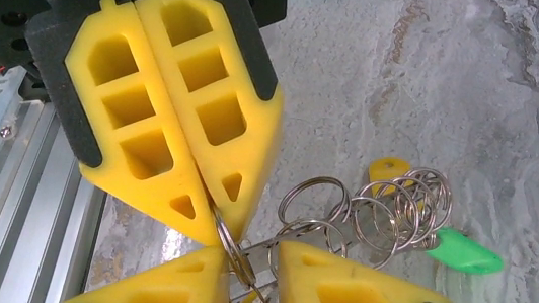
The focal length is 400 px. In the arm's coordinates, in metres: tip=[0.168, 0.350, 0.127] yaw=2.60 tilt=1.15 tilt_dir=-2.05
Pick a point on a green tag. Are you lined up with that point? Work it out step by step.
Green tag: at (461, 253)
Going straight down, the gripper lands at: (255, 266)
Offset right in the image: about 0.081 m
Offset up in the image: about 0.030 m
Image right, in the arm's axes = (cos(yaw), sin(yaw)) = (cos(2.60), sin(2.60)) = (-0.857, 0.516)
Image up, in the arm's axes = (-sin(yaw), cos(yaw)) = (-0.516, -0.857)
Move = offset right * image right + offset up * image up = 0.081 * (-0.857, 0.516) + 0.030 * (-0.516, -0.857) = (-0.085, 0.016) m
Target = tip + move = (0.168, 0.350) + (-0.085, 0.016) = (0.083, 0.366) m
Distance to move = sqrt((-0.085)^2 + 0.016^2) = 0.086 m
Lined up (within 0.02 m)? 0.086 >= 0.02, so no
